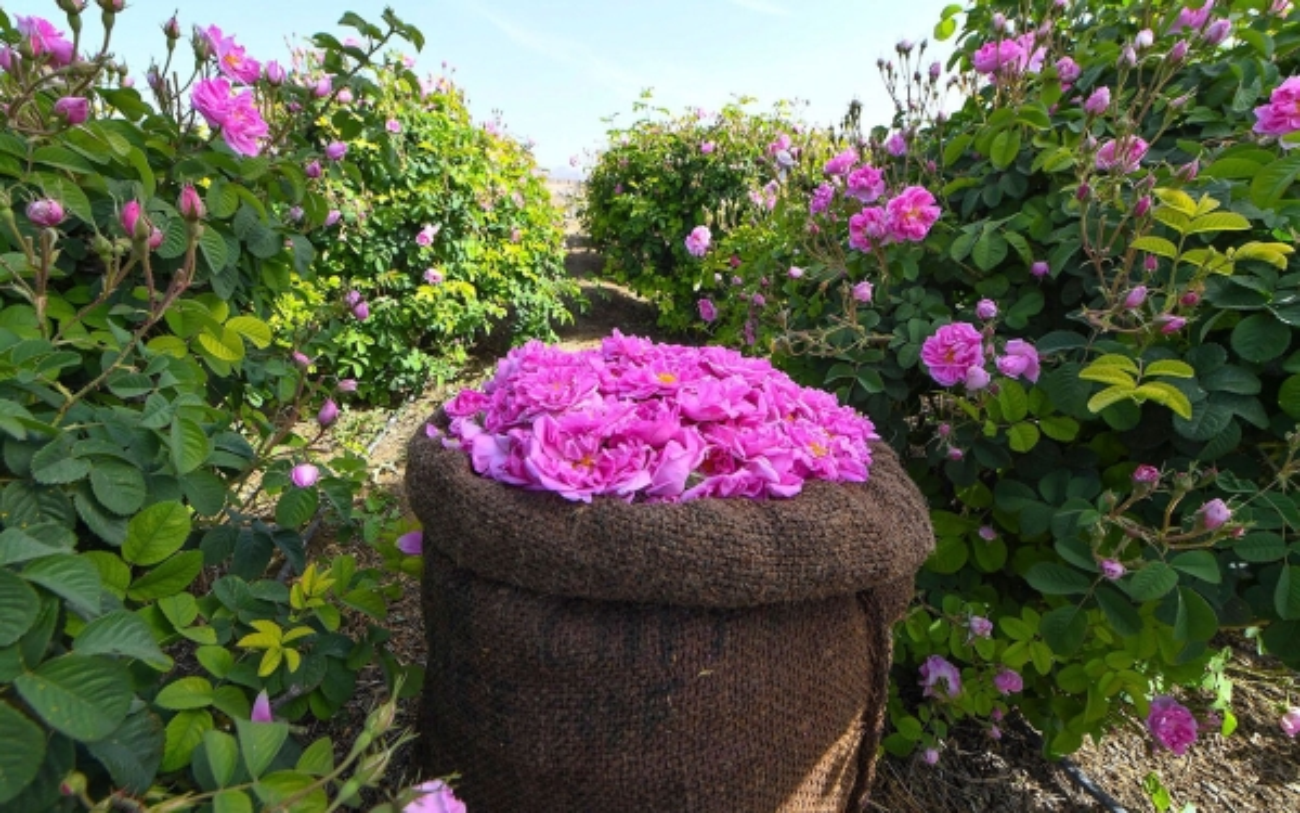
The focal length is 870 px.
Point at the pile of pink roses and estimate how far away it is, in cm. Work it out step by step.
Position in the image: (655, 426)
Edge pixels: (447, 413), (876, 439)
Size in pixels = sqrt((876 - 447)**2 + (439 - 413)**2) = 430 px
Real size ~ 40.5 cm
Depth = focal length * real size / size in pixels = 870 * 40.5 / 430 = 81.9 cm
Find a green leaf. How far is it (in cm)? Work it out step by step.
Position in the image: (79, 694)
Edge pixels: (14, 684), (128, 703)
Size in pixels = sqrt((128 - 14)**2 + (703 - 684)**2) = 116 px
Real size ~ 6.7 cm
Depth = focal length * real size / size in pixels = 870 * 6.7 / 116 = 50.2 cm
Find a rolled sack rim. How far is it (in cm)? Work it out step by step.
Position in the image: (674, 536)
Edge pixels: (423, 523), (930, 549)
Size in pixels = sqrt((930 - 423)**2 + (549 - 523)**2) = 508 px
Real size ~ 41.8 cm
Depth = focal length * real size / size in pixels = 870 * 41.8 / 508 = 71.6 cm
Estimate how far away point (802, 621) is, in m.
0.768
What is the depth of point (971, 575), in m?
1.040
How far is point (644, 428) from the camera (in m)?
0.780
